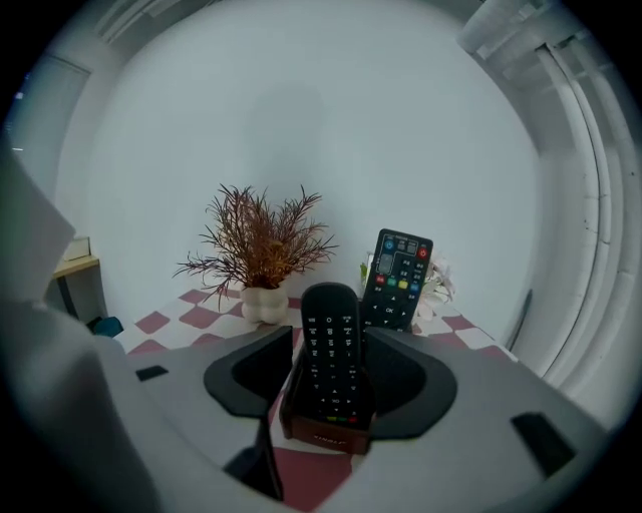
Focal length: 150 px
> Need to know if the white vase at x=266, y=305 is further from the camera than the point at x=398, y=301.
A) Yes B) No
A) Yes
> what's the real distance the point at x=194, y=285 to the white vase at x=266, y=305
A) 0.33 metres B) 0.15 metres C) 0.22 metres D) 0.49 metres
A) 0.33 metres
> Tell me if the point at x=425, y=134 is nearer to the camera than 0.6 metres.
A) No B) Yes
B) Yes
> Give me the depth of the point at x=244, y=284.
A) 0.27 metres B) 0.13 metres
A) 0.27 metres
> Estimate depth: the point at x=453, y=257.
A) 0.22 metres B) 0.36 metres
B) 0.36 metres
> So which is further, the point at x=194, y=285 or the point at x=228, y=165?
A) the point at x=228, y=165 B) the point at x=194, y=285
B) the point at x=194, y=285
